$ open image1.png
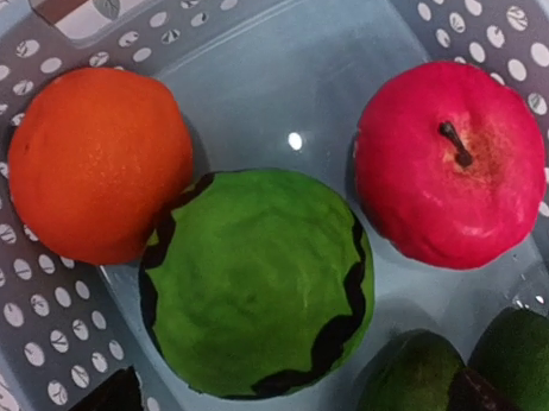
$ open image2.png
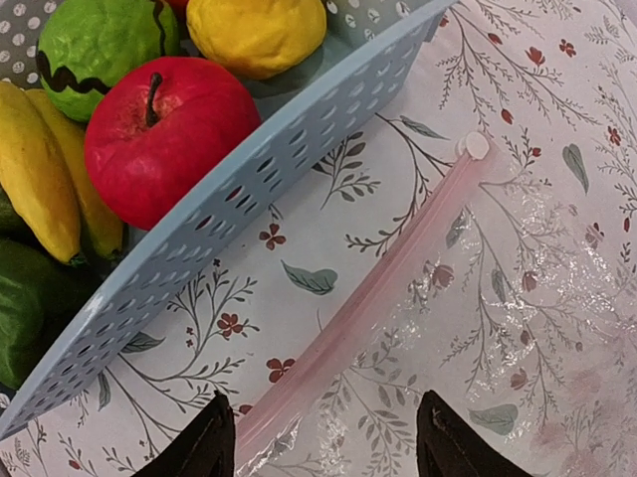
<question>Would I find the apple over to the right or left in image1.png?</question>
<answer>right</answer>
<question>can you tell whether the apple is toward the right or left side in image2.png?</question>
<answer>left</answer>
